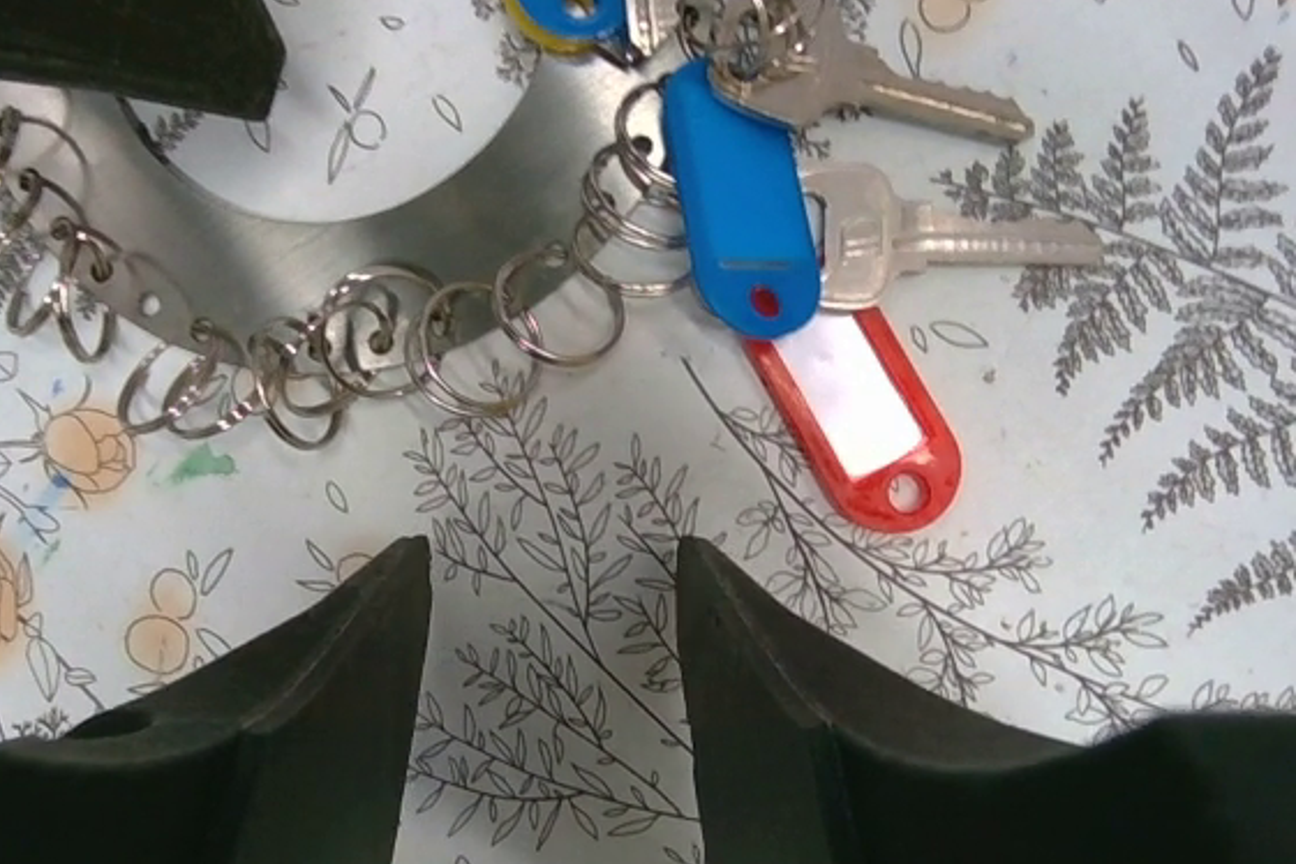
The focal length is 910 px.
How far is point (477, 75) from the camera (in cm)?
15.9
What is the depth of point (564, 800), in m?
0.159
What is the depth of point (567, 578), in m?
0.158
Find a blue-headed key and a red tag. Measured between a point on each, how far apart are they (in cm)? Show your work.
Blue-headed key: pixel (754, 252), depth: about 14.1 cm
Red tag: pixel (842, 380), depth: about 15.1 cm
Gap in the image plane: about 2.5 cm
Depth gap = 15.1 - 14.1 = 1.0 cm
Straight-line distance = sqrt(gap in the image plane^2 + depth gap^2) = sqrt(2.5^2 + 1.0^2) = 2.7 cm
